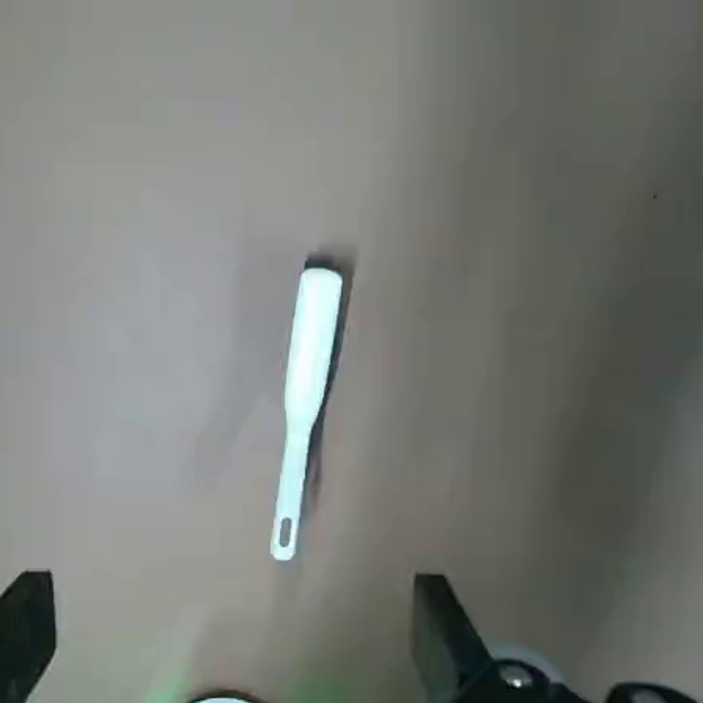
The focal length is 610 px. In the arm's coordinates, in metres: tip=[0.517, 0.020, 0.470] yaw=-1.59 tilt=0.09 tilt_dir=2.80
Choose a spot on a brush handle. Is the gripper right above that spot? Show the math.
Brush handle: pixel (296, 439)
Spot straight below the gripper: (283, 337)
Gap right in the image: about 0.014 m
Gap up in the image: about -0.091 m
Image right, in the arm's axes = (cos(yaw), sin(yaw)) = (cos(-1.59), sin(-1.59)) = (-0.019, -1.000)
Image up, in the arm's axes = (-sin(yaw), cos(yaw)) = (1.000, -0.019)
Move = gap right * image right + gap up * image up = 0.014 * (-0.019, -1.000) + (-0.091) * (1.000, -0.019) = (-0.091, -0.012) m
Goal = tip + move = (0.517, 0.020) + (-0.091, -0.012) = (0.426, 0.008) m
Distance to move = sqrt((-0.091)^2 + (-0.012)^2) = 0.092 m
Lined up (within 0.02 m)? 0.092 >= 0.02, so no
